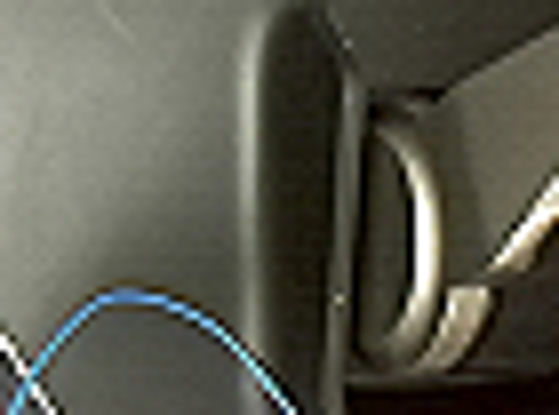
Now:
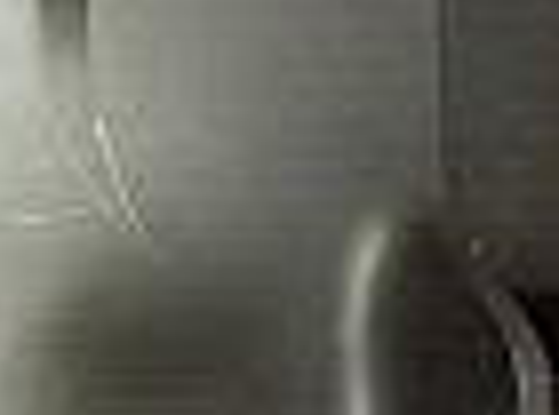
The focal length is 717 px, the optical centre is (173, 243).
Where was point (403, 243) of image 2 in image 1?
[283, 25]
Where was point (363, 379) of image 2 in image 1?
[254, 115]
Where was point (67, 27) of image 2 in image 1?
out of view
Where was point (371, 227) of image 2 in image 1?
[263, 16]
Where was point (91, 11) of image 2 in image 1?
out of view
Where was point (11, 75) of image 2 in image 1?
out of view
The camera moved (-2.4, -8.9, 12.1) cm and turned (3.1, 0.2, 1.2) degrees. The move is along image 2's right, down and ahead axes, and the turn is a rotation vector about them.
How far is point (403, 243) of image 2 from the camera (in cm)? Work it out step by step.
Same point in image 1: (283, 25)
Lens distortion: small
With the camera's turn undone = (283, 25) rotated by (-3.1, -0.2, -1.2) degrees = (275, 65)
Shift in y = 65 - 243 = -178 px
Pixels from centre = 65 - 243 = -178 px
Depth = (focal length * move down - pixels from centre * move ahead) / shift = (717 * (-8.9) - (-178) * 12.1) / (-178) = (-6381.3 - (-2153.8)) / (-178) = -4227.5 / (-178) = 23.8 cm
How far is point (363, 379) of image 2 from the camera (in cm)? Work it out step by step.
Same point in image 1: (254, 115)
Lens distortion: small
With the camera's turn undone = (254, 115) rotated by (-3.1, -0.2, -1.2) degrees = (249, 153)
Shift in y = 153 - 379 = -226 px
Pixels from centre = 153 - 243 = -90 px
Depth = (focal length * move down - pixels from centre * move ahead) / shift = (717 * (-8.9) - (-90) * 12.1) / (-226) = (-6381.3 - (-1089)) / (-226) = -5292.3 / (-226) = 23.4 cm
